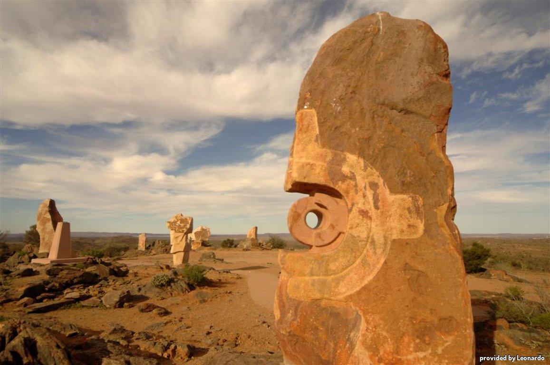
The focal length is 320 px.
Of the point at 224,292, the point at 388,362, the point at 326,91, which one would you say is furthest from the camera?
the point at 224,292

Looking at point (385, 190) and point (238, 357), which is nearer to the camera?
point (385, 190)

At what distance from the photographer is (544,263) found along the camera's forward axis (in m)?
17.4

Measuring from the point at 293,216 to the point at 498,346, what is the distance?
379 centimetres

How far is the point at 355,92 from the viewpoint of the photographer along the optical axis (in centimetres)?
294

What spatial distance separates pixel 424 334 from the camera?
8.28 ft

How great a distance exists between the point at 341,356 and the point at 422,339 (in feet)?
2.13

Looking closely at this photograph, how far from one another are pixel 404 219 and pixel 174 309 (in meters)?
6.29

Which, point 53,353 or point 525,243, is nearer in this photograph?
point 53,353

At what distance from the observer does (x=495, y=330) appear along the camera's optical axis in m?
4.88

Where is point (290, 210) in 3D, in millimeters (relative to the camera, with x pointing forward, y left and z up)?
(2988, -145, -262)

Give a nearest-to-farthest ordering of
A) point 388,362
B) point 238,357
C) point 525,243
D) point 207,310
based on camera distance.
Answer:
point 388,362, point 238,357, point 207,310, point 525,243

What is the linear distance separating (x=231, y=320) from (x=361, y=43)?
5.68 m

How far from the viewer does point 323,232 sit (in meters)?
2.91

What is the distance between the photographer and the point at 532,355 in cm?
419

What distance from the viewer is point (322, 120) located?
2.97 metres

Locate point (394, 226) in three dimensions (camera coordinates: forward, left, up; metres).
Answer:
(2.71, -1.00, -0.37)

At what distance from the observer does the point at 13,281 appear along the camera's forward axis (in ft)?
28.9

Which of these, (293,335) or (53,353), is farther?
(53,353)

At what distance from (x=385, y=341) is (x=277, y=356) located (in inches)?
68.1

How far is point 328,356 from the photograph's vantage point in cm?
262

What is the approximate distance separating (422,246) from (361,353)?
3.23ft

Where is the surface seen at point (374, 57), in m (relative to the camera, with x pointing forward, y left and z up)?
(3.01, -0.93, 1.17)
